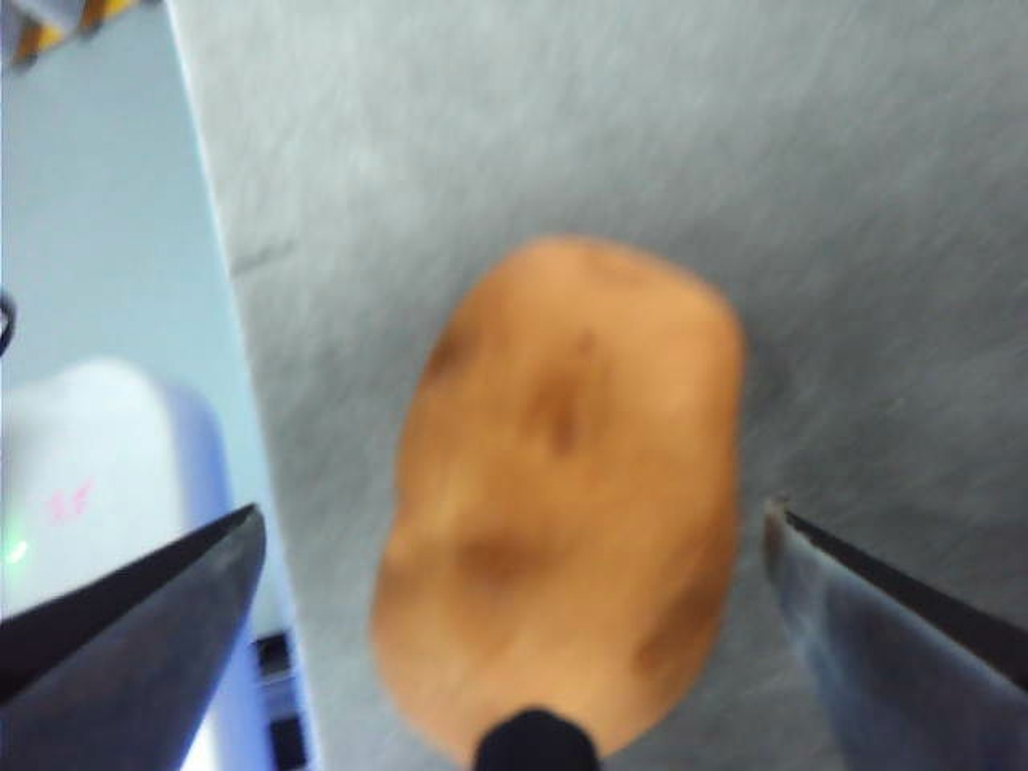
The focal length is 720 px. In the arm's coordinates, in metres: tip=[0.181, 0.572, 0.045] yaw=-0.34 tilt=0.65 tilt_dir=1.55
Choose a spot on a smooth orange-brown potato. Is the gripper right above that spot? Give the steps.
Smooth orange-brown potato: pixel (554, 571)
Going straight down, the gripper lands at: (526, 522)
Error right in the picture: about 0.010 m
Error up in the picture: about -0.008 m
Picture right, in the arm's axes = (cos(yaw), sin(yaw)) = (cos(-0.34), sin(-0.34)) = (0.943, -0.333)
Picture up, in the arm's axes = (-sin(yaw), cos(yaw)) = (0.333, 0.943)
Move = error right * picture right + error up * picture up = 0.010 * (0.943, -0.333) + (-0.008) * (0.333, 0.943) = (0.007, -0.011) m
Goal = tip + move = (0.181, 0.572) + (0.007, -0.011) = (0.188, 0.561) m
Length of the move = sqrt(0.007^2 + (-0.011)^2) = 0.013 m
Lined up (within 0.02 m)? 0.013 < 0.02, so yes
